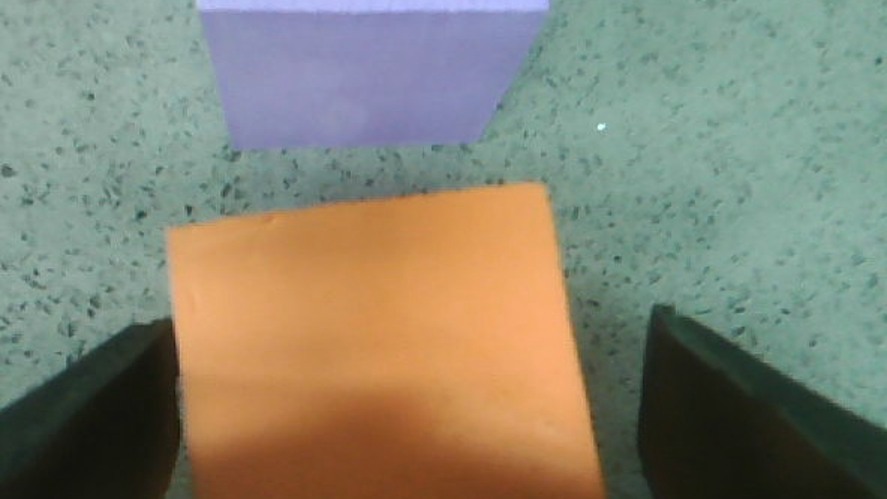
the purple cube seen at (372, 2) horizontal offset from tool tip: left: 5 mm
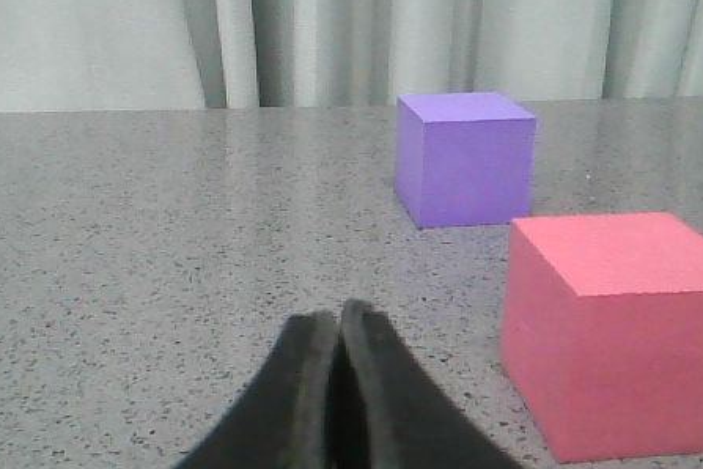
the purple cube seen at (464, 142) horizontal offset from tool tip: right: 72 mm
